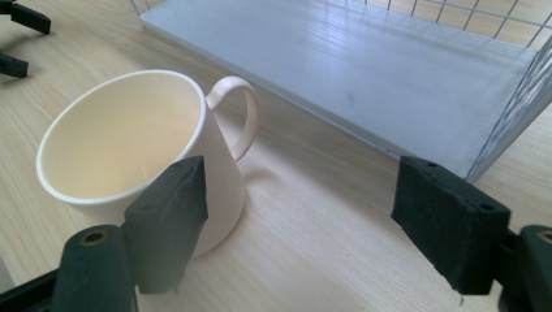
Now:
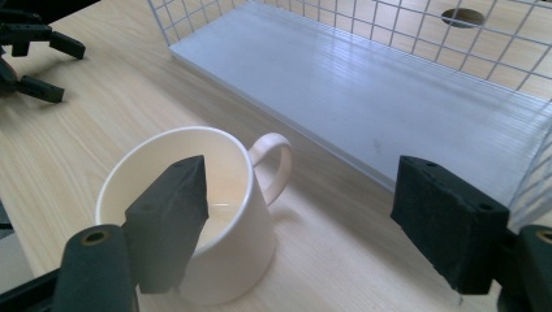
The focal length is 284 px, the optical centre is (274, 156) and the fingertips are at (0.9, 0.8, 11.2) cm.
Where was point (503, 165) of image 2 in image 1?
[479, 110]
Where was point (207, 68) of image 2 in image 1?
[178, 34]
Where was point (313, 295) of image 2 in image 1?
[284, 247]
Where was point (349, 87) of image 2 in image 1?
[341, 52]
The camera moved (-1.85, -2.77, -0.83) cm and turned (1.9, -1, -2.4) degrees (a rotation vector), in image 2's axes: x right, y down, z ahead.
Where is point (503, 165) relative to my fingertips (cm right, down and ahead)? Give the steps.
Match in image 1: (479, 110)
Lens distortion: small
Without the rotation = (479, 110) rotated by (-1.9, 1, 2.4) degrees = (487, 128)
Disparity in y = 128 - 165 = -37 px
Pixels from centre = 128 - 156 = -28 px
Depth = (focal length * move down - pixels from centre * move ahead) / disparity = (284 * (-2.77) - (-28) * (-0.83)) / (-37) = (-786.68 - 23.24) / (-37) = -809.92 / (-37) = 21.9 cm
Right of the camera ≈ 17.9 cm
Down from the camera ≈ 0.7 cm
Offset = (right, down, depth) - fingertips = (17.9, 0.7, 21.9) - (0.9, 0.8, 11.2) = (17.0, -0.1, 10.7) cm
Between the fingers? no
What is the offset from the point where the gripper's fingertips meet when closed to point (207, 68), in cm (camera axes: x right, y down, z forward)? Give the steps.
Match in image 1: (178, 34)
Lens distortion: small
Without the rotation = (178, 34) rotated by (-1.9, 1, 2.4) degrees = (190, 42)
Disparity in y = 42 - 68 = -26 px
Pixels from centre = 42 - 156 = -114 px
Depth = (focal length * move down - pixels from centre * move ahead) / disparity = (284 * (-2.77) - (-114) * (-0.83)) / (-26) = (-786.68 - 94.62) / (-26) = -881.3 / (-26) = 33.9 cm
Right of the camera = (x - centre x) * depth / focal length = (207 - 274) * 33.9 / 284 = -8.0 cm
Down from the camera = (y - centre y) * depth / focal length = (68 - 156) * 33.9 / 284 = -10.5 cm
Offset = (right, down, depth) - fingertips = (-8.0, -10.5, 33.9) - (0.9, 0.8, 11.2) = (-8.9, -11.3, 22.7) cm
Between the fingers? no
